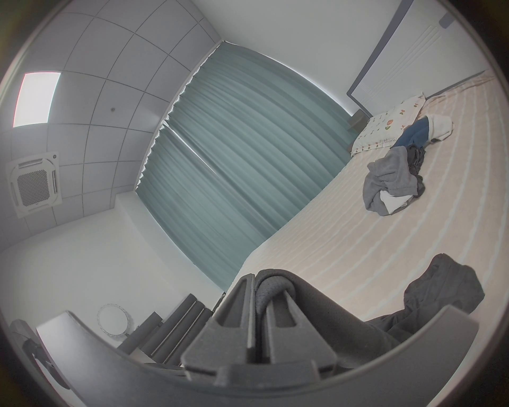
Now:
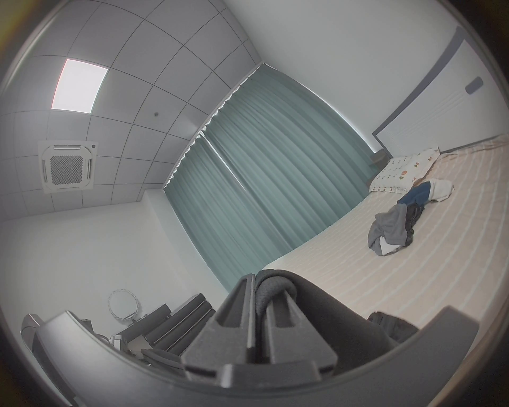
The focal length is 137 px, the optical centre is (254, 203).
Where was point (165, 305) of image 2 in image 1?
[154, 313]
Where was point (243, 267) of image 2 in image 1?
[230, 257]
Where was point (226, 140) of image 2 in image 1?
[191, 125]
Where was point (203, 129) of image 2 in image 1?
[166, 119]
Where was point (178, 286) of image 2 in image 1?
[167, 291]
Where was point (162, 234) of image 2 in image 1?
[140, 238]
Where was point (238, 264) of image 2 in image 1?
[224, 257]
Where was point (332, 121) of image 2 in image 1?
[302, 88]
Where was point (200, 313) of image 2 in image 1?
[193, 315]
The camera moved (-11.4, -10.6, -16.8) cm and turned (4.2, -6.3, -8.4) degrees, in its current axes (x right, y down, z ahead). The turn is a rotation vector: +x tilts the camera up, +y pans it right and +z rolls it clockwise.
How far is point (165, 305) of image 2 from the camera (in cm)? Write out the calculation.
Same point in image 1: (154, 313)
Lens distortion: too large to triangulate
Depth by eye: about 151.9 cm
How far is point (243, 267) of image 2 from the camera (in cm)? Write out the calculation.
Same point in image 1: (230, 257)
Lens distortion: small
Without the rotation = (230, 257) rotated by (-4.2, 6.3, 8.4) degrees = (236, 265)
Parallax in x = 236 - 243 = -7 px, too small to triangulate
Depth by eye: about 223.2 cm
